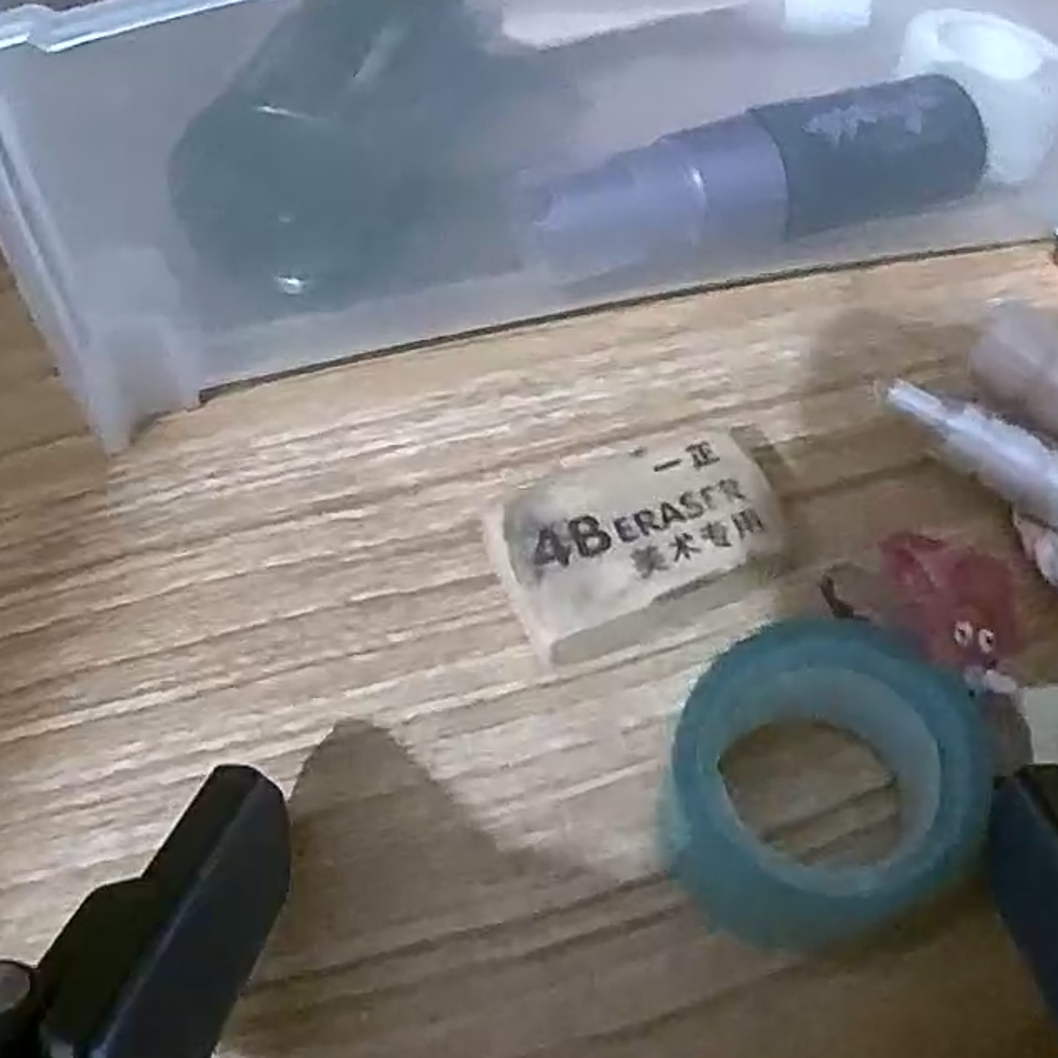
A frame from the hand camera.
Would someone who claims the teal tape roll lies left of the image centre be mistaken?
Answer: yes
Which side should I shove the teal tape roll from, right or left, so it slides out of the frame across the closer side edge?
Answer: left
